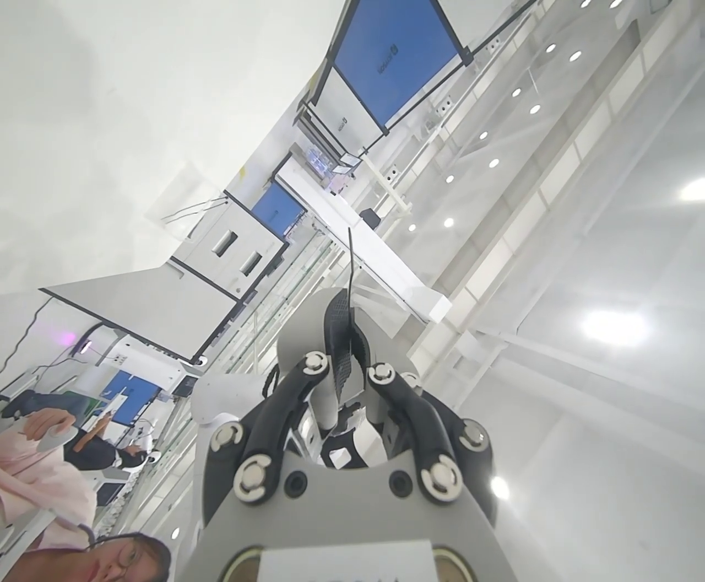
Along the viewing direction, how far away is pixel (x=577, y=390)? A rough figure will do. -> About 301 cm
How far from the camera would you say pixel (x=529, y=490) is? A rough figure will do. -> About 304 cm
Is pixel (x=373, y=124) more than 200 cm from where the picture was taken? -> Yes
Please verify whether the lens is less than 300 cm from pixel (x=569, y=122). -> No
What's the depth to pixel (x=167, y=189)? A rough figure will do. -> About 34 cm
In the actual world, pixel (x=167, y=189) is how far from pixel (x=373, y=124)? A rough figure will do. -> About 302 cm
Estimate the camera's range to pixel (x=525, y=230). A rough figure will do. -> About 393 cm
